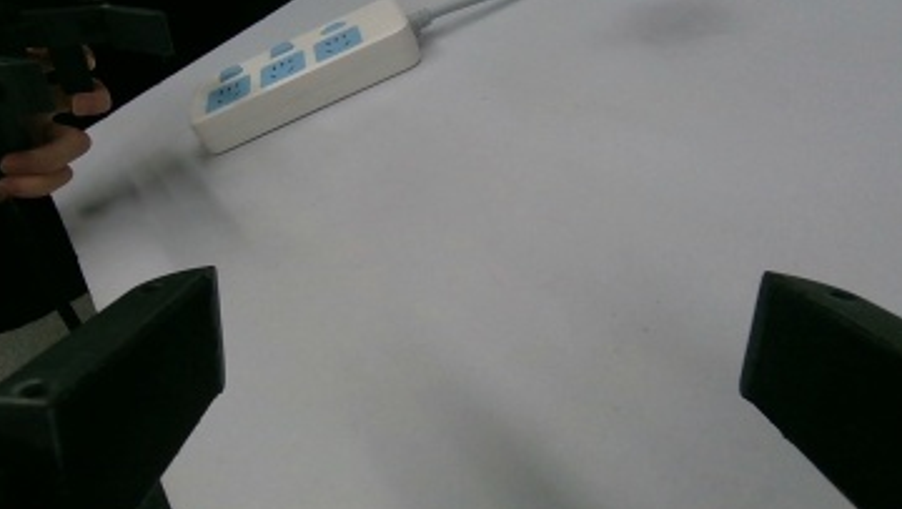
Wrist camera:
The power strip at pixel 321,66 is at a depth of 14 in.
